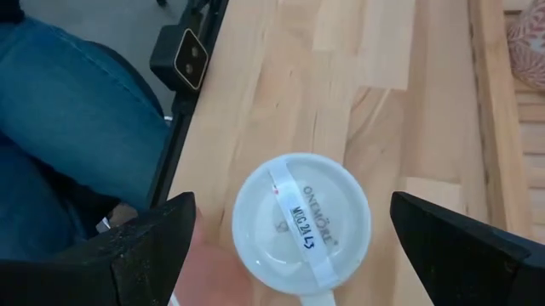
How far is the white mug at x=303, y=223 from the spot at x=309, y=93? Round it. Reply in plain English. Roughly 6 inches in a straight line.
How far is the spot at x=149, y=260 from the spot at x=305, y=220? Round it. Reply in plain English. Roughly 3 inches in a straight line.
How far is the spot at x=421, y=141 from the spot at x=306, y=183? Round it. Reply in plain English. Roughly 6 inches in a straight line.
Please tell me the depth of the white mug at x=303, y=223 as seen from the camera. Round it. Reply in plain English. It's about 5 inches away.
